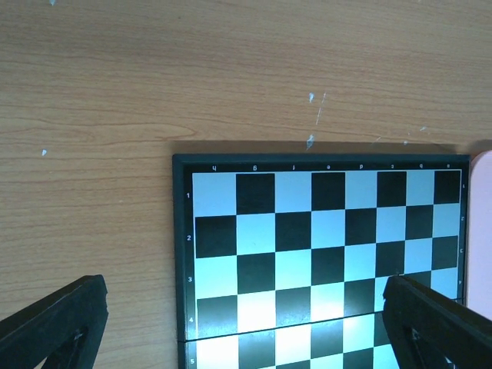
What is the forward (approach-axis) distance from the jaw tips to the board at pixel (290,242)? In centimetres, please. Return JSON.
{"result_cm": 13.1}
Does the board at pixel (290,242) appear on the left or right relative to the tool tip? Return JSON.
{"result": "right"}
